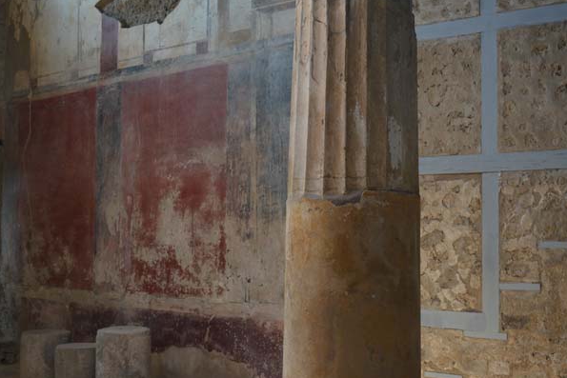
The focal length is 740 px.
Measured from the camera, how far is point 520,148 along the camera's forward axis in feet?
14.8

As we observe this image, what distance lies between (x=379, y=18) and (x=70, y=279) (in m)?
6.55

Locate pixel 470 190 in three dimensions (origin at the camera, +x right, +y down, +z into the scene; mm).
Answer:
(1185, 12, 4663)

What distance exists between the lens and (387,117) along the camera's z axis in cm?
280

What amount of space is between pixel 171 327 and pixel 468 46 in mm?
4232

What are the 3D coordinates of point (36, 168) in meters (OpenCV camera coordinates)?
(-3.02, -0.26, 9.02)

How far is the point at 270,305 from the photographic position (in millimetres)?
6569

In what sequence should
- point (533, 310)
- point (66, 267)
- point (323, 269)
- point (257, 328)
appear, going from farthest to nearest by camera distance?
point (66, 267) > point (257, 328) > point (533, 310) > point (323, 269)

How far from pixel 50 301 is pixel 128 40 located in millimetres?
3194

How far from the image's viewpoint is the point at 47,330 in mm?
7662

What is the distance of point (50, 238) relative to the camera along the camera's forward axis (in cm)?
877

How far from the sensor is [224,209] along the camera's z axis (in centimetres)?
704

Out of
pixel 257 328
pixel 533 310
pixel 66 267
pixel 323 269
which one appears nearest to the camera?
pixel 323 269

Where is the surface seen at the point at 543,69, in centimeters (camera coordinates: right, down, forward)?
(158, -73, 445)

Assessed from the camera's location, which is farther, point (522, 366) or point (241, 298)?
point (241, 298)

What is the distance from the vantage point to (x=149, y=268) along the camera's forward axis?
7.68 m

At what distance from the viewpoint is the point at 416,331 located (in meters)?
2.86

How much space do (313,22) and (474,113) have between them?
2121mm

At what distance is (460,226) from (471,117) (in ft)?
2.28

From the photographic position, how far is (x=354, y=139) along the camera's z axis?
277 centimetres

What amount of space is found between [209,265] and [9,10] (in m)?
4.84

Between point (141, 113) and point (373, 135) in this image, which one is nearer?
point (373, 135)

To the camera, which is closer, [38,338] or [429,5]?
[429,5]
